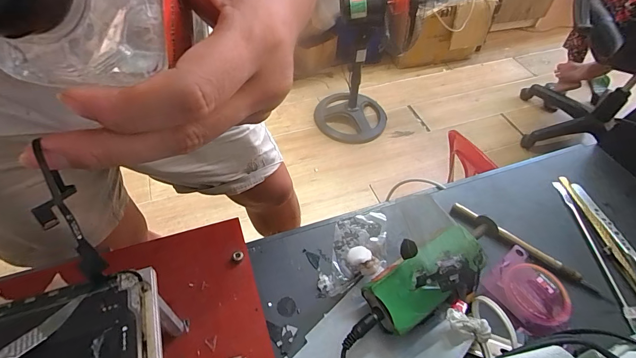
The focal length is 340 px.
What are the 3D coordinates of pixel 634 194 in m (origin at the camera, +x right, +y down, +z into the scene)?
(0.316, 0.015, 0.348)

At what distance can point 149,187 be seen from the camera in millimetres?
1266

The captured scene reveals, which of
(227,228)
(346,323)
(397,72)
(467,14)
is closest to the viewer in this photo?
(227,228)

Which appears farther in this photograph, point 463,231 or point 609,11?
point 609,11

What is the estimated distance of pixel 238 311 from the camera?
0.617ft

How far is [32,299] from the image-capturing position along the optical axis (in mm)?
133

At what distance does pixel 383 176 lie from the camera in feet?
4.552

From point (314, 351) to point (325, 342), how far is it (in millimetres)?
11

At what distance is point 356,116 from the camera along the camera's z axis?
60.90 inches

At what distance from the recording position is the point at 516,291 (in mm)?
277

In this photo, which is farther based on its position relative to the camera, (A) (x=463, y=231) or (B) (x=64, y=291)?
(A) (x=463, y=231)

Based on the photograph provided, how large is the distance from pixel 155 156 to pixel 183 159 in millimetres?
379

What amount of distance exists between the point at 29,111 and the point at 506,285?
1.585ft

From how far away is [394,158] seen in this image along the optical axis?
1459mm

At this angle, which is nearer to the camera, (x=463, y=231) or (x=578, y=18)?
(x=463, y=231)

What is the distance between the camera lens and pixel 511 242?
0.308m

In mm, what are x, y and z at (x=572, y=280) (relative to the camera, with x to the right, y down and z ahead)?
(212, 85, 290)

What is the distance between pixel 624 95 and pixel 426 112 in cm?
72.8

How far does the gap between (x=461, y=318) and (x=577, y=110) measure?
1588 mm

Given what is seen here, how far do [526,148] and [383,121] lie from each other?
61.0 cm

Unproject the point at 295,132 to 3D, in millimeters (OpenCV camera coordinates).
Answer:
(-100, -207, 1516)

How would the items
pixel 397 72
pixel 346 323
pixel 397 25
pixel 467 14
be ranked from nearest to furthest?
1. pixel 346 323
2. pixel 397 25
3. pixel 467 14
4. pixel 397 72

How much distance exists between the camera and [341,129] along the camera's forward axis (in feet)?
4.977
